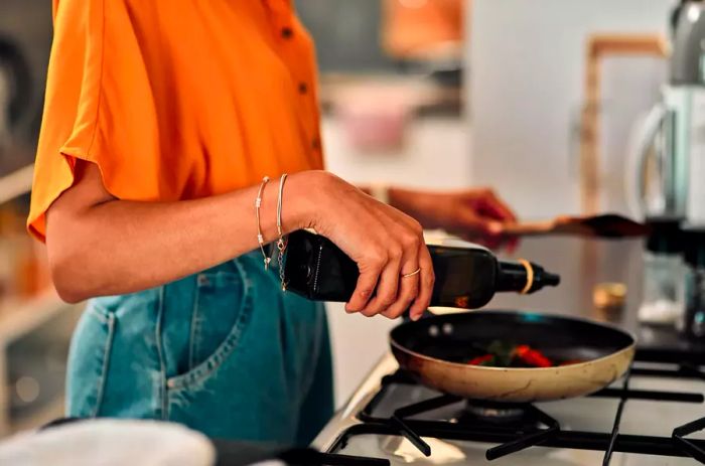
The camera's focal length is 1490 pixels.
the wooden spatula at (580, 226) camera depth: 1.89 meters
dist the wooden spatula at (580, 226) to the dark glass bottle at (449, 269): 0.47 meters
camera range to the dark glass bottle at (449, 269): 1.46 meters
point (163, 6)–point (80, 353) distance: 0.41 meters
